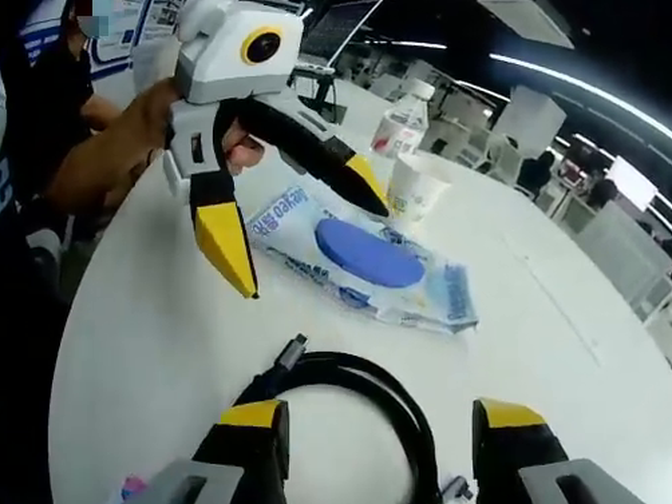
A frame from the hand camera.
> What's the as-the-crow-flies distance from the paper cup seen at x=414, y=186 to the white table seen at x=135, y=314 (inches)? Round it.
11
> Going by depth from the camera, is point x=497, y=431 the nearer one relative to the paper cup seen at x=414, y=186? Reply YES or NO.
YES
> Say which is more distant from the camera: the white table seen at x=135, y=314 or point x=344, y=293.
point x=344, y=293
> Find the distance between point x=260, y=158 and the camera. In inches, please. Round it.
8
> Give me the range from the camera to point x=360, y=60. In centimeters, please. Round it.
458
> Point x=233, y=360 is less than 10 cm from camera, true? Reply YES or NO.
NO
